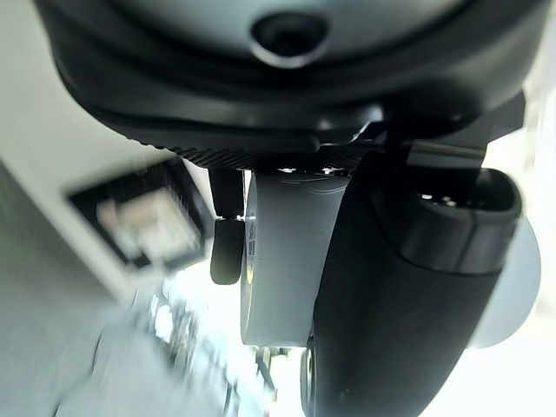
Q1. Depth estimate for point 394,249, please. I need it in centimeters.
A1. 5.5 cm from the camera.

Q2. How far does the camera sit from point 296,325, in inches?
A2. It's roughly 3.4 in from the lens.

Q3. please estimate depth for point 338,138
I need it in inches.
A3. 2.4 in, roughly.

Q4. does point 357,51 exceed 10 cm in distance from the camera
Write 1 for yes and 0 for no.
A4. 0

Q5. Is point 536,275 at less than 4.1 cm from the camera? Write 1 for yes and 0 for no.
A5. 0

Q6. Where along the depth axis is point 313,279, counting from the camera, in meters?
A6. About 0.085 m.

